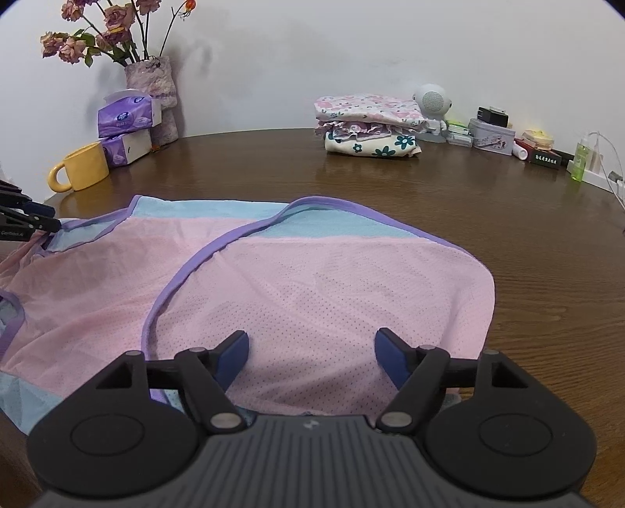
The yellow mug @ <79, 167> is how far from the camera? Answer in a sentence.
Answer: The camera sees the yellow mug @ <79, 167> at a depth of 16.6 inches.
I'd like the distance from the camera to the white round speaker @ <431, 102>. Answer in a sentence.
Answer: The white round speaker @ <431, 102> appears at a camera distance of 20.3 inches.
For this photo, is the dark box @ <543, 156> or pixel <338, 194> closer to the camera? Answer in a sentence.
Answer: The dark box @ <543, 156> and pixel <338, 194> differ in depth, and the closer of them is pixel <338, 194>.
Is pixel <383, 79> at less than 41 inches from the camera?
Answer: Yes.
